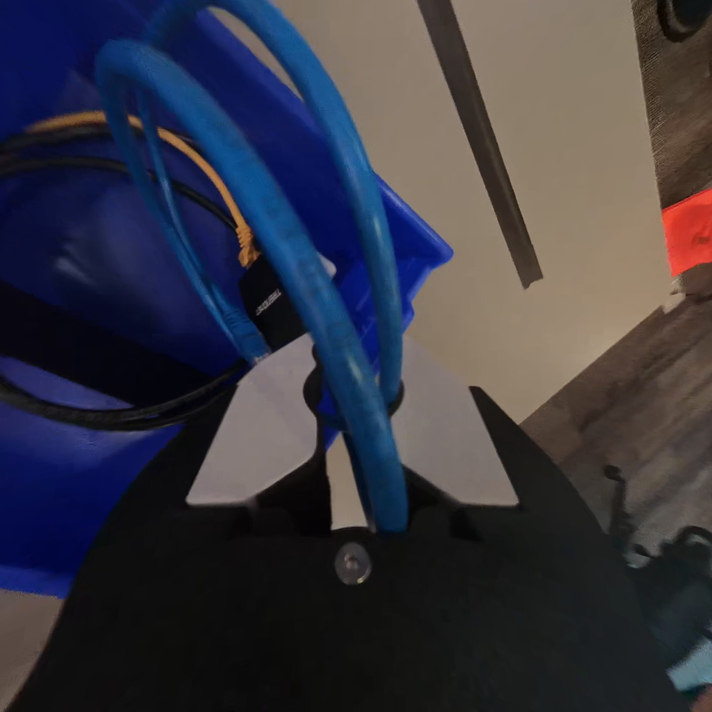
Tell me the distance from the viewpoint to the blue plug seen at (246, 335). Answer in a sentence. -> It's about 14.3 cm away.
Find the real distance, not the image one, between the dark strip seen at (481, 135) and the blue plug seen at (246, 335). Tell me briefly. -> Best guess: 24.3 cm.
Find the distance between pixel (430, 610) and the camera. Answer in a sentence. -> I'd estimate 4.4 cm.
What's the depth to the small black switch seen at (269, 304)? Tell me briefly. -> Close to 15.6 cm.
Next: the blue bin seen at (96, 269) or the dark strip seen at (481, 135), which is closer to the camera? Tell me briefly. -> The blue bin, by the look of it.
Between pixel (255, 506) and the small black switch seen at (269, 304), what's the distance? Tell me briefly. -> Somewhere around 11.3 cm.
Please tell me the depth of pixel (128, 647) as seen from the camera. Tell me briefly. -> Roughly 4.0 cm.
